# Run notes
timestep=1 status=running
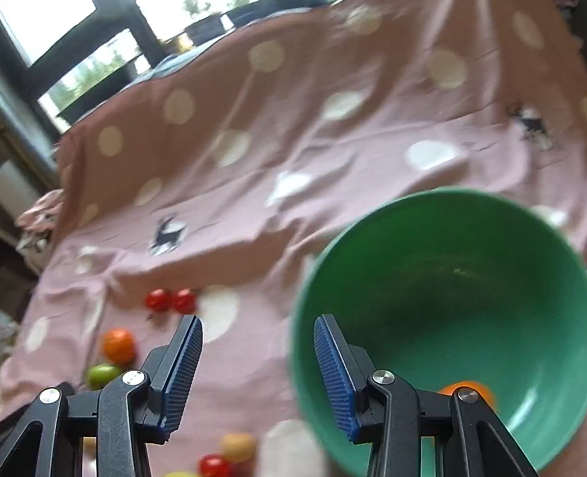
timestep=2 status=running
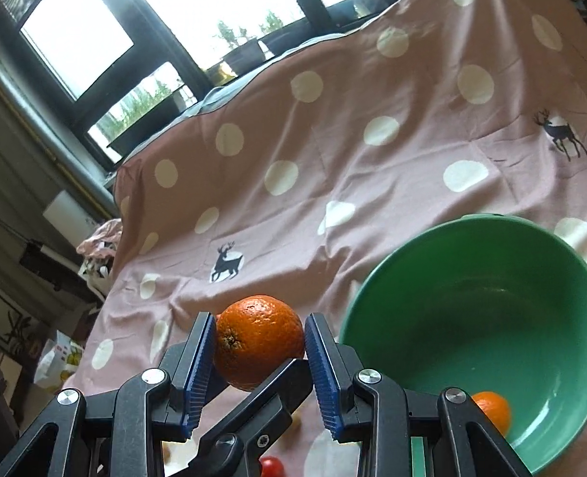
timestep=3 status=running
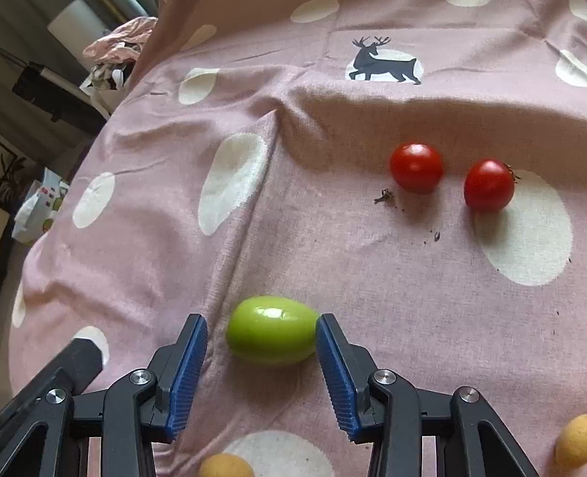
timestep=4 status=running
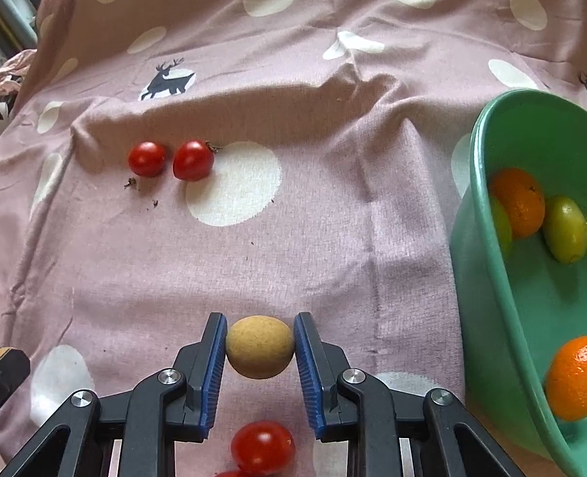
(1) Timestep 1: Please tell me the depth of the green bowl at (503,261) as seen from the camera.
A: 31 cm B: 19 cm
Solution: B
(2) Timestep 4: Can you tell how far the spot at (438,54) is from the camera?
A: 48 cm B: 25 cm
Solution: B
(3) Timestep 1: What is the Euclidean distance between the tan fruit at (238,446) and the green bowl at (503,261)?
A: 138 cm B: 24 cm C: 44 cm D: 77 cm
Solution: B
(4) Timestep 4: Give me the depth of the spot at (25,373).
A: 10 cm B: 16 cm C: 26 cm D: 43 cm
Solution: A
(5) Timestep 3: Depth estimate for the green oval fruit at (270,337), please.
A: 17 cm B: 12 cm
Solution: B
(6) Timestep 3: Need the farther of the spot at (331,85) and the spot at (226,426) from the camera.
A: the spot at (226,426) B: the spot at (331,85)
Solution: B
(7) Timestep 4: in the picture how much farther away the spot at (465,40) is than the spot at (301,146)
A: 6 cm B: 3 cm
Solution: A
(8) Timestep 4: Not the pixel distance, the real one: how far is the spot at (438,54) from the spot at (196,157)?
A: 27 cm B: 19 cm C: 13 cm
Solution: A
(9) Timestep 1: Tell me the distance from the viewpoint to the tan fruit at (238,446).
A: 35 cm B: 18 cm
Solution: B
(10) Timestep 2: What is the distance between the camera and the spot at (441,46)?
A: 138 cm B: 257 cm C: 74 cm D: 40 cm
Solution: D
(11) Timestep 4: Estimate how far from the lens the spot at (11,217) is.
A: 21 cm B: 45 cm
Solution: A
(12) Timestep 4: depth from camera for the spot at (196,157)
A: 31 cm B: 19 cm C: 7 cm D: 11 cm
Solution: B
